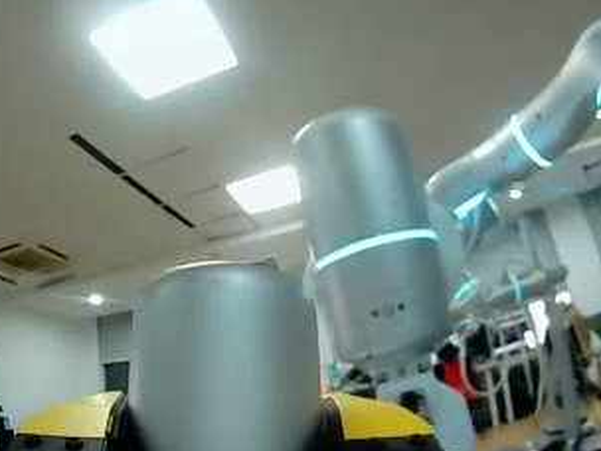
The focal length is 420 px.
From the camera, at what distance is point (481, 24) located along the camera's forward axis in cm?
221.1

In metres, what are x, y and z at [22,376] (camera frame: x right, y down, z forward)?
(-3.529, 2.030, 4.314)

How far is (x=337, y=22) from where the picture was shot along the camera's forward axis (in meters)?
2.068

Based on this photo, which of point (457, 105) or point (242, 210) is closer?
point (457, 105)

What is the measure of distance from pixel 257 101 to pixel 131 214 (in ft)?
5.351

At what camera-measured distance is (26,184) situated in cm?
265.9

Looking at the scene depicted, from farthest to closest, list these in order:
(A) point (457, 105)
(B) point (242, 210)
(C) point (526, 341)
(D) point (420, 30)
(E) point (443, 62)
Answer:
(C) point (526, 341) → (B) point (242, 210) → (A) point (457, 105) → (E) point (443, 62) → (D) point (420, 30)

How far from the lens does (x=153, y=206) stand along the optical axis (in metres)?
3.382

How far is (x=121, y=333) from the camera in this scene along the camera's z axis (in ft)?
18.342

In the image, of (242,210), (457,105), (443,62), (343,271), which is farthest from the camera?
(242,210)

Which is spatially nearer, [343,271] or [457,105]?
[343,271]

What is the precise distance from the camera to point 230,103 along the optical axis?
248.4cm

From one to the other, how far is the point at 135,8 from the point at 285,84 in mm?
1038

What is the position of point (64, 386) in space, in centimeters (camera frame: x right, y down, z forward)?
(-324.1, 232.6, 490.3)

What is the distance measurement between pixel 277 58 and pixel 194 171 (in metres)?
1.202

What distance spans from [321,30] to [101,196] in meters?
2.129

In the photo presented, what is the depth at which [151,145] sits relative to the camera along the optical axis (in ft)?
8.704

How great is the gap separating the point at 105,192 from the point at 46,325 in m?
3.293

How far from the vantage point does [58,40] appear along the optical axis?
1.685m

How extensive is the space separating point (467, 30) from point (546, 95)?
209.1cm

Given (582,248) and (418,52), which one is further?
(582,248)

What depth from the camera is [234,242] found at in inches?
171.22

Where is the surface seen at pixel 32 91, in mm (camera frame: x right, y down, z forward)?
(-1481, -763, 1916)
